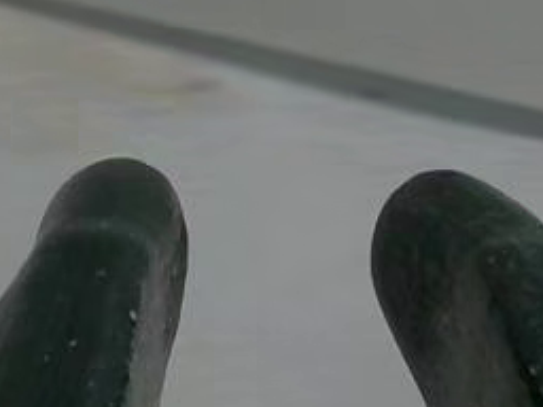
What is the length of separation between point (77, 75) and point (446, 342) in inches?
7.98

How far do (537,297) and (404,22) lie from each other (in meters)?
0.210

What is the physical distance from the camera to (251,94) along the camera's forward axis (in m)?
0.277

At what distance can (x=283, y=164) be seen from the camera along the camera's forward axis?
292mm

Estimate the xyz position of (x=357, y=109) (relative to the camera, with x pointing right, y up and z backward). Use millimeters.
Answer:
(28, 31, -285)

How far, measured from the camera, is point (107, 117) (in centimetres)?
27.5

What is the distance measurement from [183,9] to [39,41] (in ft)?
0.148

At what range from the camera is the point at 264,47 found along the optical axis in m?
0.269

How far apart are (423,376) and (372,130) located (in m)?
0.201

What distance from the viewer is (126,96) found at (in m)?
0.272

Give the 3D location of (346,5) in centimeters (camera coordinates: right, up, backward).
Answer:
(2.3, 6.1, -26.5)

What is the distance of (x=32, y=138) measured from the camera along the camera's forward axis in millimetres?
275

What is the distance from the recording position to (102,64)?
0.265 meters

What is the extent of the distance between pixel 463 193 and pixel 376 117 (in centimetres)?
19.5

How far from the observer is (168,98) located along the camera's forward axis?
10.80 inches

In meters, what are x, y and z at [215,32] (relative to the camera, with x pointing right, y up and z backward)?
(-0.017, 0.053, -0.265)

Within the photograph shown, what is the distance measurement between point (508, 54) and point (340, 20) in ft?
0.187

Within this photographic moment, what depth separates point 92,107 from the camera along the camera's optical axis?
0.893 ft
